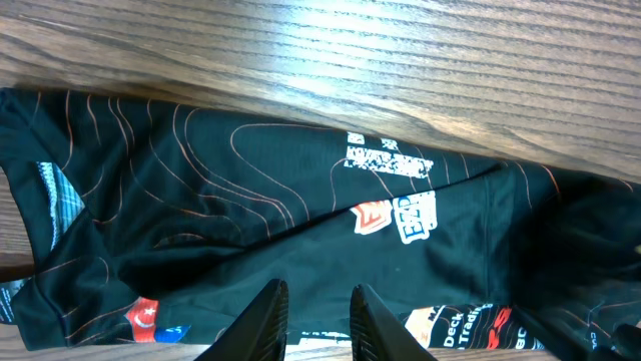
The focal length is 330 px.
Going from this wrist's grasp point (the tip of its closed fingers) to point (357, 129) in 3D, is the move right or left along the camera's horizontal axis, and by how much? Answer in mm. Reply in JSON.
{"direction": "right", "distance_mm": 21}

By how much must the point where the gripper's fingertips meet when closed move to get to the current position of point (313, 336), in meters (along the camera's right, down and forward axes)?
(-0.005, 0.079, 0.141)

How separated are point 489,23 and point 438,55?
33 mm

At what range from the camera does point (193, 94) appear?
0.534 feet

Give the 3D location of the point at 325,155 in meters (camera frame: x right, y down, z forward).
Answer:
(0.002, -0.013, 0.169)

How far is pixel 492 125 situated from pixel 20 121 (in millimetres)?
245

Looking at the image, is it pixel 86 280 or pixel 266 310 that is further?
pixel 86 280

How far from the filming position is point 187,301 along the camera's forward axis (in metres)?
0.18

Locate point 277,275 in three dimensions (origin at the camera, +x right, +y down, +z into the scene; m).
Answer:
(-0.026, 0.056, 0.194)

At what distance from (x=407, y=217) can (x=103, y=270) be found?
0.580 ft

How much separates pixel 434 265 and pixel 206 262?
5.60 inches

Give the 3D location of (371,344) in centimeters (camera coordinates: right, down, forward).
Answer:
(1.0, 3.4, 6.7)

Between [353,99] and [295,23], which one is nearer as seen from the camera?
[295,23]

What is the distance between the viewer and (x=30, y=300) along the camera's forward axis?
168 mm

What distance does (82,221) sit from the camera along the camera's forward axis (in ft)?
0.56

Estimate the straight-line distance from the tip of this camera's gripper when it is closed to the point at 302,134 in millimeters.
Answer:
91

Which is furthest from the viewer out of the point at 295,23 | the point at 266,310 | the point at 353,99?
the point at 353,99

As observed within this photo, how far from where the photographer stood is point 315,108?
0.18m

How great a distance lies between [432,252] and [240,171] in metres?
0.13

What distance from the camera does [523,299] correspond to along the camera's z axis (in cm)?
23.5

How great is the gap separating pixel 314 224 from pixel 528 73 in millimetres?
157

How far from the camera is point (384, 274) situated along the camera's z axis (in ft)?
0.69

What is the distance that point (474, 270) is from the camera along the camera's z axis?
0.725 ft

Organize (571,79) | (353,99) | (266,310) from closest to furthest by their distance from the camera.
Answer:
(266,310), (353,99), (571,79)

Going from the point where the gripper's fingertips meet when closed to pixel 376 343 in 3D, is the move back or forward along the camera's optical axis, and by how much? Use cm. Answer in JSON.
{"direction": "back", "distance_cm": 3.3}

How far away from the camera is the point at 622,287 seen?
18.6 centimetres
